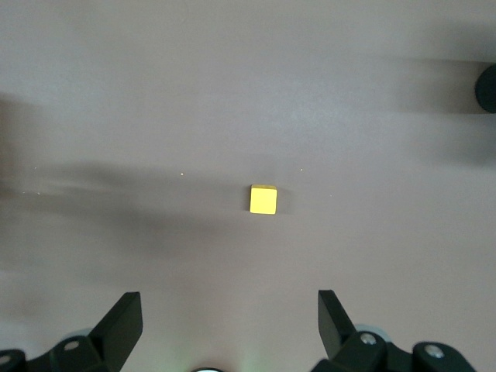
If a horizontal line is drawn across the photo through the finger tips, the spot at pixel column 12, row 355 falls below it.
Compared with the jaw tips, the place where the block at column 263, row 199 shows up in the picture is higher.
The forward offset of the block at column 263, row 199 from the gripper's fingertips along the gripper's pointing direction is 0.413 m.
